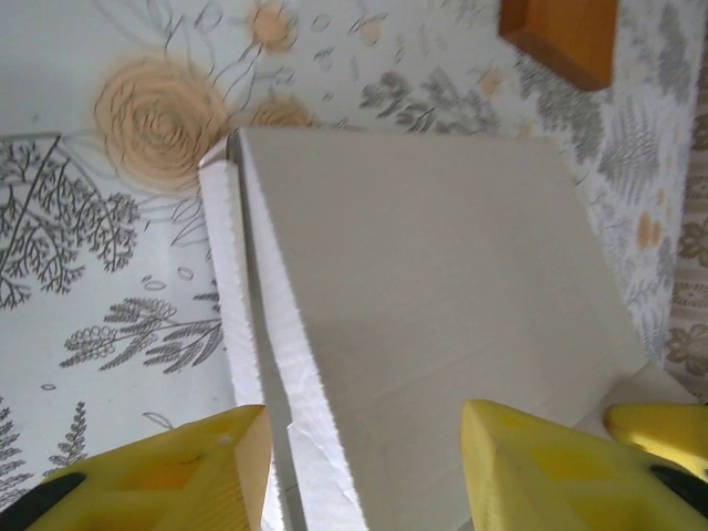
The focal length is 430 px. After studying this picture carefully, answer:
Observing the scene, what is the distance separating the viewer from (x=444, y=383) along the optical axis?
0.456 ft

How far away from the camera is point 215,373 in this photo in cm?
15.3

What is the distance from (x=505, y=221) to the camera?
7.37 inches

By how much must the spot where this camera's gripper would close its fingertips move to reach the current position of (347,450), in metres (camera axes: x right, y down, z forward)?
(-0.004, 0.014, 0.018)

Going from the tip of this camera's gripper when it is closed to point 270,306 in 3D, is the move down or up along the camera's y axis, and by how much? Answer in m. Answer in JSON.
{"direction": "up", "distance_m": 0.022}

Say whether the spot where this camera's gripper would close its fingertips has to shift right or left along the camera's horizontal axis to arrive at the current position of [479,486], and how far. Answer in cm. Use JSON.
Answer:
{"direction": "right", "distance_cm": 2.1}

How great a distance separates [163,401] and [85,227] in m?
0.061

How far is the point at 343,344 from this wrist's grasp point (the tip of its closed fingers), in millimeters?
30

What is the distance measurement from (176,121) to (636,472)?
0.474 feet

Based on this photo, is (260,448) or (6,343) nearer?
(260,448)

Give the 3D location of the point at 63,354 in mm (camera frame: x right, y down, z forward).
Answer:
(-85, 25, 123)

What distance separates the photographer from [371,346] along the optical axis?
12.6 cm

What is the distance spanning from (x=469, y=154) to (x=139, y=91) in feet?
0.418

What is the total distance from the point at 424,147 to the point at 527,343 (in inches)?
3.46

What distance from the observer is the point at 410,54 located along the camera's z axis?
200 mm

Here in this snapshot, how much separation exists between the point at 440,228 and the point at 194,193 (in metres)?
0.087

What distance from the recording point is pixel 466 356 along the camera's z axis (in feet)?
0.487

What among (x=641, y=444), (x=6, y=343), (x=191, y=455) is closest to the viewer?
(x=191, y=455)

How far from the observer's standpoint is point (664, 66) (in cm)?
43.1

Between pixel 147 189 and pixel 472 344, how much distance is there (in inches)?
4.70

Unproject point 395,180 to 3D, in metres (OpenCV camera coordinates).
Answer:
(0.013, -0.030, 0.152)

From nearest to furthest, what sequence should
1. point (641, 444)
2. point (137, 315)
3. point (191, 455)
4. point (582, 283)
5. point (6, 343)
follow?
point (191, 455)
point (6, 343)
point (137, 315)
point (641, 444)
point (582, 283)

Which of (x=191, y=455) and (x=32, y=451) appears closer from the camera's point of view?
(x=191, y=455)

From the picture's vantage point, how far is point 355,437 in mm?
115

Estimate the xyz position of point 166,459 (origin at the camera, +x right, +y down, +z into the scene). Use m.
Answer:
(-0.032, 0.033, 0.072)

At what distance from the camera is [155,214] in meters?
0.135
